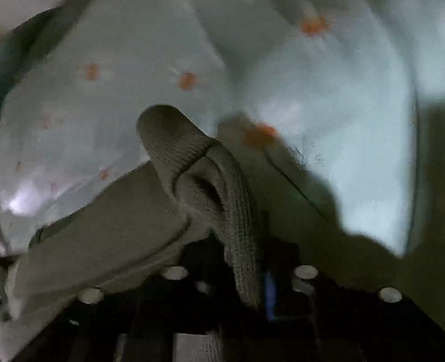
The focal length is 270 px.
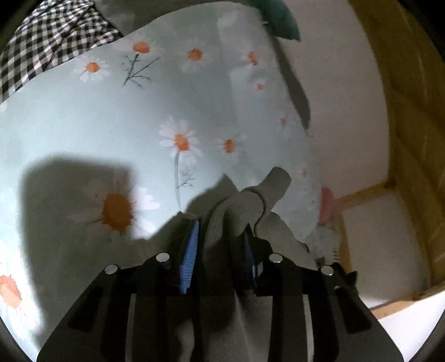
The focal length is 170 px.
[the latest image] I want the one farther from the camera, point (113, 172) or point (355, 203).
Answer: Point (355, 203).
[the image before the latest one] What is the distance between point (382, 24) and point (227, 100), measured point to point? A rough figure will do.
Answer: 5 in.
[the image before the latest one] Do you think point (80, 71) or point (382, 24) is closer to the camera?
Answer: Point (382, 24).
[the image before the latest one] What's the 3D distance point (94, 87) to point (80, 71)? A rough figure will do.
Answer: 2 in.
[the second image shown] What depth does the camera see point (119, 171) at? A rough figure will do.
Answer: 4 in.
